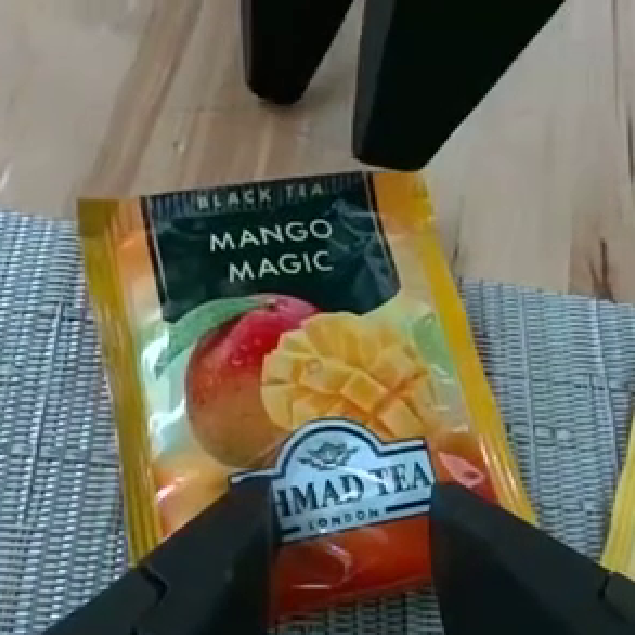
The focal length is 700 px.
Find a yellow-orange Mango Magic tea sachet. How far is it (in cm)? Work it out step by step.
Position in the image: (295, 360)
Edges: (275, 180), (341, 599)
Apparent size = √((341 − 275)² + (599 − 180)²) = 424 px
Physical size ≈ 7.0 cm
Distance from the camera = focal length × physical size ÷ apparent size = 700 × 7.0 ÷ 424 = 11.6 cm
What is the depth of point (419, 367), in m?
0.115
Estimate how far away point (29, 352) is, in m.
0.120
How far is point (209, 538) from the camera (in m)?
0.083
